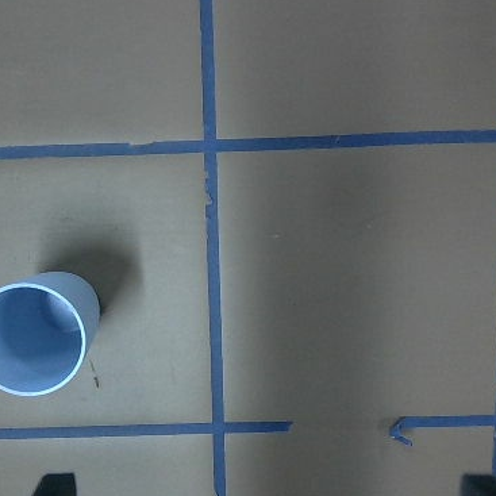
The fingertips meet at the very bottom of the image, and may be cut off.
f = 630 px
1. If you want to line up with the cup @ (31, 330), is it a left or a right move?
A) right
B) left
B
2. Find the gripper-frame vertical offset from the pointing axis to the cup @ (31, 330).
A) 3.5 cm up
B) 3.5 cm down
B
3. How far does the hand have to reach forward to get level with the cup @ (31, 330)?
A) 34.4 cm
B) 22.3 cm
A
